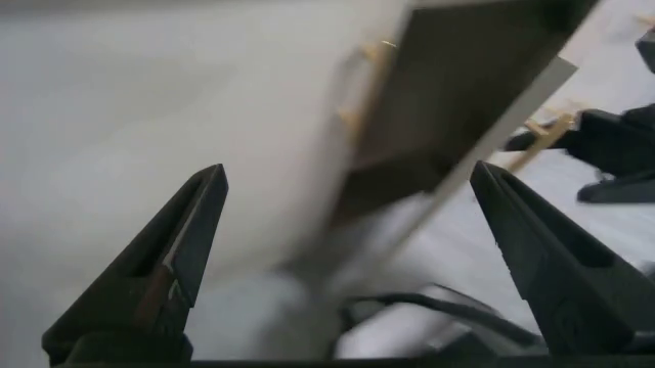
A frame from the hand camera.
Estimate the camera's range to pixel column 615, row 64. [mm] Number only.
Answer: 645
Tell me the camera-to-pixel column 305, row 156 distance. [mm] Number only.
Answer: 429
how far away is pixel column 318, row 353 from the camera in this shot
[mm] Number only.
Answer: 790
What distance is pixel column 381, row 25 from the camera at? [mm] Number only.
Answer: 307
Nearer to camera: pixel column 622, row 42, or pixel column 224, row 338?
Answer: pixel column 622, row 42
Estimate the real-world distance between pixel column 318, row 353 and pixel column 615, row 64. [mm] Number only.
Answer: 877
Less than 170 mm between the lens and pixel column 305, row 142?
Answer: no
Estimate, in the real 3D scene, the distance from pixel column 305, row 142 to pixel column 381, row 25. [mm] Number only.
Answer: 155
